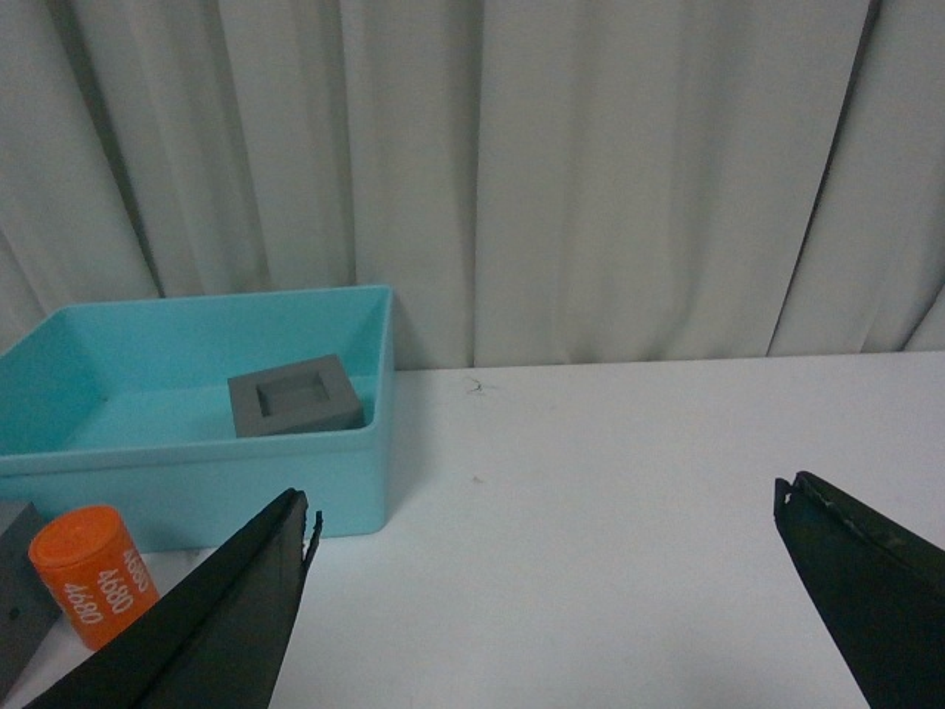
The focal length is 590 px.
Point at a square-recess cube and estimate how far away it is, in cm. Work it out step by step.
Pixel: (303, 398)
Opposite edges: (231, 408), (353, 389)
Size in the image = √((353 - 231)² + (408 - 389)²) = 123 px
Actual size ≈ 9.0 cm
Distance = focal length × actual size / size in the image = 590 × 9.0 / 123 = 43.2 cm
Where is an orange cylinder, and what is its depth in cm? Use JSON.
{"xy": [90, 564], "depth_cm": 32.5}
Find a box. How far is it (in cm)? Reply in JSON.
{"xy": [115, 417], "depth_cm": 56.8}
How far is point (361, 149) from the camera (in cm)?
49.2
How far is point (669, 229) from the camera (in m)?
0.56
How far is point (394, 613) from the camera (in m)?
0.38
